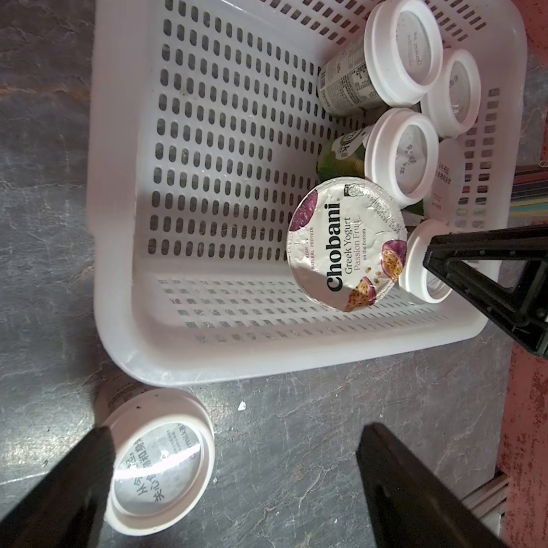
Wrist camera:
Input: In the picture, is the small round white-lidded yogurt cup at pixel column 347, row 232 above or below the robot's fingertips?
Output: Above
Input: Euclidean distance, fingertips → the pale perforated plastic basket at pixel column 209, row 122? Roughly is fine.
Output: About 9 inches
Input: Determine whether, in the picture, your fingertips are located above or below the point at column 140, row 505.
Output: Above
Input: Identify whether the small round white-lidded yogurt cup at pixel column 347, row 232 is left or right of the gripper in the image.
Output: Right
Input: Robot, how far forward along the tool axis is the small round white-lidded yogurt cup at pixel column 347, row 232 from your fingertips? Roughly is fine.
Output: About 7 inches
